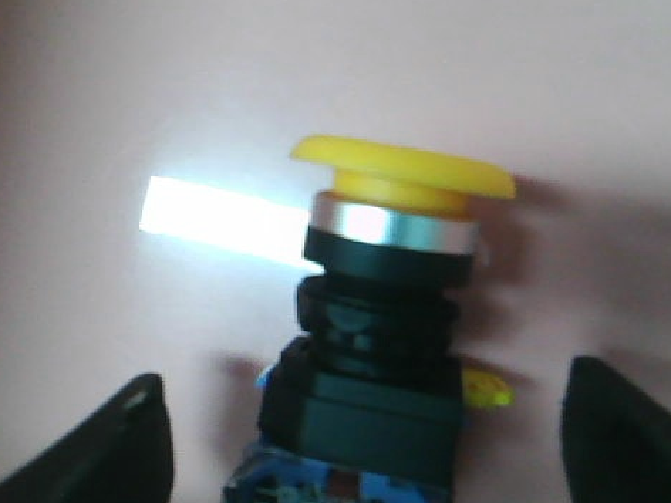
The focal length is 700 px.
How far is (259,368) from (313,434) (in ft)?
0.117

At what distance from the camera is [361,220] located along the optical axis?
108 mm

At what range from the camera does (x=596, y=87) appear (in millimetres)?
138

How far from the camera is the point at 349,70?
143 millimetres

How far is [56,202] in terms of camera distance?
150mm

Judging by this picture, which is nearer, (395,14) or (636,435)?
(636,435)

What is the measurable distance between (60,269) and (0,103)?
37 millimetres

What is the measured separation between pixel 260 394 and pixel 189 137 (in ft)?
0.181

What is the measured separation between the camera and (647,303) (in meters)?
0.137

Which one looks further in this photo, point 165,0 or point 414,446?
point 165,0

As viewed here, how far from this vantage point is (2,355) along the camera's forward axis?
0.151 metres

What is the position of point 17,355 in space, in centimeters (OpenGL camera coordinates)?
(-6.6, -2.2, -15.1)

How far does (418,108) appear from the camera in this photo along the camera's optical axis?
14.2cm

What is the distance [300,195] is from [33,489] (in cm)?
7.8

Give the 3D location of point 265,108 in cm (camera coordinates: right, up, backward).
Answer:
(-1.5, 3.0, -14.5)

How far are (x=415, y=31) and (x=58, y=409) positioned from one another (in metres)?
0.108

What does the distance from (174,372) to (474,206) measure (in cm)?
7.1

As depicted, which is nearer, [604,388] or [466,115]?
[604,388]

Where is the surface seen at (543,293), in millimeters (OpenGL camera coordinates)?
(42, -8, -139)

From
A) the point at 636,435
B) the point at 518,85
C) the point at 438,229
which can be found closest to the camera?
the point at 636,435

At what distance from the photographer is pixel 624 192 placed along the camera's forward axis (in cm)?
13.7

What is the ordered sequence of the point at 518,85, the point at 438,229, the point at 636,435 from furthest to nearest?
the point at 518,85 → the point at 438,229 → the point at 636,435

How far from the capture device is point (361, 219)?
10.8 centimetres
